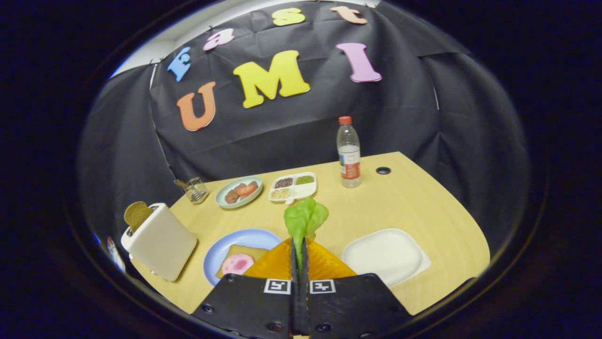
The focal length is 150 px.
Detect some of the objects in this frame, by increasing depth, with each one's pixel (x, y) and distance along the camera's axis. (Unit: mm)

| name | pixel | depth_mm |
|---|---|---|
| white divided tray | [392, 254] | 190 |
| pink ham slice | [238, 263] | 204 |
| bread slice | [256, 254] | 238 |
| blue plate | [257, 238] | 298 |
| clear plastic bottle | [348, 143] | 381 |
| white divided tray | [288, 194] | 465 |
| wire basket | [196, 192] | 534 |
| colorful foam letter | [283, 68] | 577 |
| colorful foam letter | [191, 122] | 692 |

